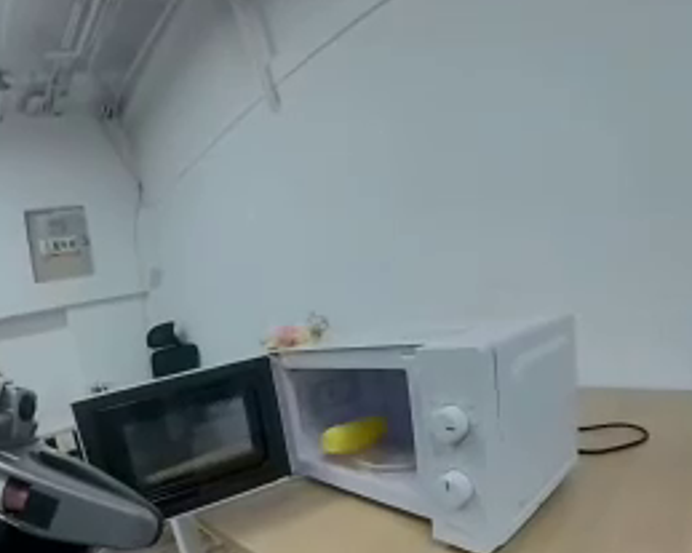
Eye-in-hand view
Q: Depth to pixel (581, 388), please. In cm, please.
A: 102.8
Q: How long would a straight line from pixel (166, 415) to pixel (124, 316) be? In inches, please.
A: 104.8
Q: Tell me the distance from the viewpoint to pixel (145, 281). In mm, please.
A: 3010
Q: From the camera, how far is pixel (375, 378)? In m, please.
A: 0.842
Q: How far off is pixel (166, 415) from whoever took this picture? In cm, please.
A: 58.9
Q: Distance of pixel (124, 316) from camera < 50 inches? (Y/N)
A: N.
